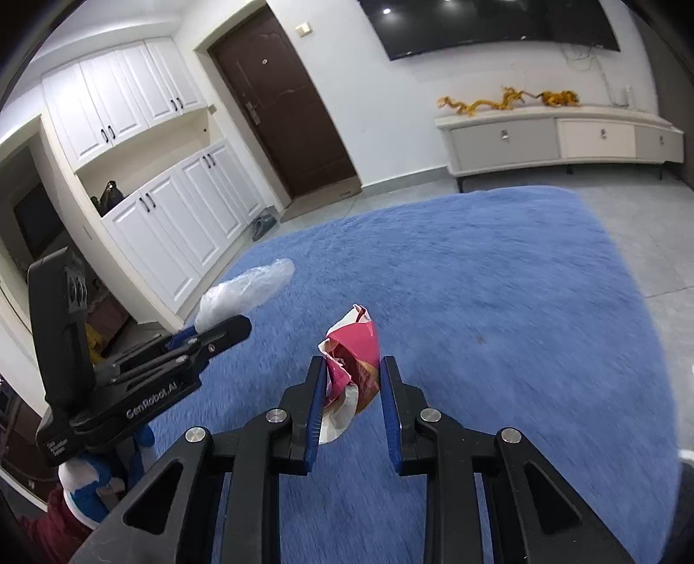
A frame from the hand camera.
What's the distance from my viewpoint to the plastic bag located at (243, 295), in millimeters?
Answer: 175 millimeters.
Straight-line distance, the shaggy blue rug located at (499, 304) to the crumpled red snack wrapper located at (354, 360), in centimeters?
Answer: 13.4 centimeters.
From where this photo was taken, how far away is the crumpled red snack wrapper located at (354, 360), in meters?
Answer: 0.115 meters.
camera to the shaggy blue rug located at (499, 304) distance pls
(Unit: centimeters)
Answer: 18.4 centimeters.
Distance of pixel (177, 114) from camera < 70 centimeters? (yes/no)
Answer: No.
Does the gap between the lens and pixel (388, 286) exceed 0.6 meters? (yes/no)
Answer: No.
